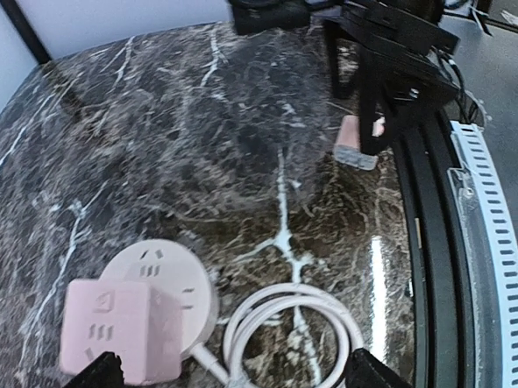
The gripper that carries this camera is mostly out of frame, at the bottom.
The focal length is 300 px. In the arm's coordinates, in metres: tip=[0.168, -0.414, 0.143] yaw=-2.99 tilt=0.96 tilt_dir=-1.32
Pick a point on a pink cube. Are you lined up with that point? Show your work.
Pink cube: at (120, 331)
Going straight down, the gripper lands at: (264, 370)
Offset right in the image: about -0.071 m
Offset up in the image: about 0.019 m
Image right, in the arm's axes = (cos(yaw), sin(yaw)) = (cos(-2.99), sin(-2.99)) = (-0.989, -0.151)
Image up, in the arm's axes = (-sin(yaw), cos(yaw)) = (0.151, -0.989)
Move = offset right * image right + offset up * image up = -0.071 * (-0.989, -0.151) + 0.019 * (0.151, -0.989) = (0.073, -0.008) m
New position = tip + move = (0.168, -0.414) + (0.073, -0.008) = (0.241, -0.422) m
Length of the move = sqrt(0.073^2 + (-0.008)^2) = 0.073 m
Lined up (within 0.02 m)? 0.073 >= 0.02, so no
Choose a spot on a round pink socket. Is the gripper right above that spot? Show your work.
Round pink socket: at (168, 276)
Going straight down, the gripper lands at: (264, 370)
Offset right in the image: about -0.067 m
Offset up in the image: about 0.070 m
Image right, in the arm's axes = (cos(yaw), sin(yaw)) = (cos(-2.99), sin(-2.99)) = (-0.989, -0.151)
Image up, in the arm's axes = (-sin(yaw), cos(yaw)) = (0.151, -0.989)
Move = offset right * image right + offset up * image up = -0.067 * (-0.989, -0.151) + 0.070 * (0.151, -0.989) = (0.077, -0.059) m
New position = tip + move = (0.168, -0.414) + (0.077, -0.059) = (0.245, -0.473) m
Length of the move = sqrt(0.077^2 + (-0.059)^2) = 0.097 m
Lined up (within 0.02 m)? 0.097 >= 0.02, so no
